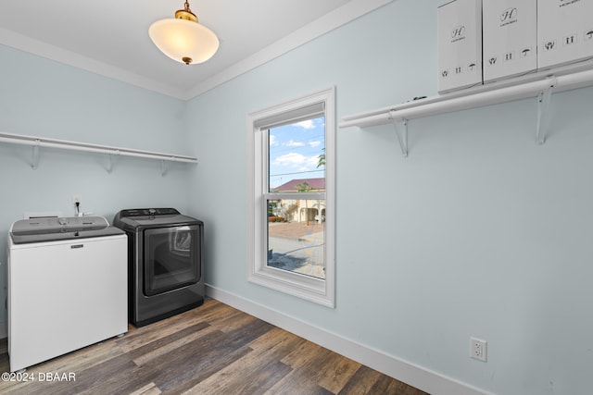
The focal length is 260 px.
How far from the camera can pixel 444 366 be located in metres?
1.48

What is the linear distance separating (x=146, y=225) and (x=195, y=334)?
106 cm

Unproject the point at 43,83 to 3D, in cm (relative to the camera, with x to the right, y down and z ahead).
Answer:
(-227, -102, 232)

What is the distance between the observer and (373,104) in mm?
1752

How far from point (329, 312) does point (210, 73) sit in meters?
2.71

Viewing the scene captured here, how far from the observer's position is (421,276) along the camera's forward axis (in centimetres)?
157

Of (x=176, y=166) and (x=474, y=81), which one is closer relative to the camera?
(x=474, y=81)

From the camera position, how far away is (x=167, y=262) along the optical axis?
2510 millimetres

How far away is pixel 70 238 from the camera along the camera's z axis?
1927 millimetres

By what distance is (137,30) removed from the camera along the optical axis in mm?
2125

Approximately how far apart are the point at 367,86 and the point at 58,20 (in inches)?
95.2

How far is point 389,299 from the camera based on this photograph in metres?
1.69

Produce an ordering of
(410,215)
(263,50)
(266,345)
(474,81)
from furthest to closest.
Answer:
1. (263,50)
2. (266,345)
3. (410,215)
4. (474,81)

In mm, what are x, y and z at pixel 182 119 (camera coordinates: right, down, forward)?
(-1460, -1001, 3330)

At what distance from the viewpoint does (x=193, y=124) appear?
10.7 feet

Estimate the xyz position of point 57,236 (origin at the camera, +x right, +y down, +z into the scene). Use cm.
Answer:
(-175, 29, 190)

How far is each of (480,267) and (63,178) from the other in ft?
11.0

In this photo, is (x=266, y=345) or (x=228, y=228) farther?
(x=228, y=228)

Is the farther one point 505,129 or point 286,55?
point 286,55

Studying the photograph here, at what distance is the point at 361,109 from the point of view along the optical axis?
180cm

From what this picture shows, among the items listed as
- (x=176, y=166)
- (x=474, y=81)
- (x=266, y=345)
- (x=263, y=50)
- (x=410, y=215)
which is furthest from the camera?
(x=176, y=166)

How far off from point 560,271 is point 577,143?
58 centimetres

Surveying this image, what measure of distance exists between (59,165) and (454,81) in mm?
3172
